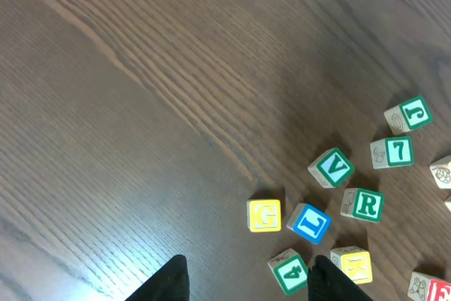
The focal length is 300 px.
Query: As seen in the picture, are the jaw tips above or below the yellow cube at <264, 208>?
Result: Below
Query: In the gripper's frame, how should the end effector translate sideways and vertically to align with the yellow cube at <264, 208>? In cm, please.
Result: Right 1.7 cm, down 9.2 cm
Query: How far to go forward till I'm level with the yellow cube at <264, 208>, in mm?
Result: 173 mm
